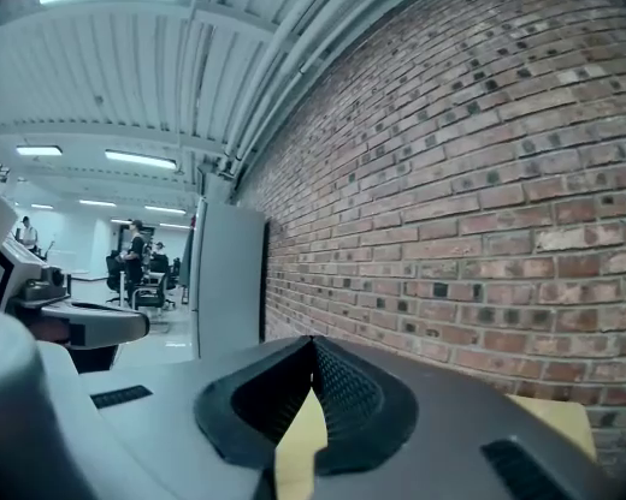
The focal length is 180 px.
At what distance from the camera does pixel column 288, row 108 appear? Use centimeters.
It's 157.8 centimeters away.
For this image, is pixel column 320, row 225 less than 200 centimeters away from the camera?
Yes.
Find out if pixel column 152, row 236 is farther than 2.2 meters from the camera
Yes.
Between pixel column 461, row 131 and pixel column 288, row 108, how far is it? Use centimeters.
Somewhere around 175.9 centimeters.
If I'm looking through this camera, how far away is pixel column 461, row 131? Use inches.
Somewhere near 15.6 inches.
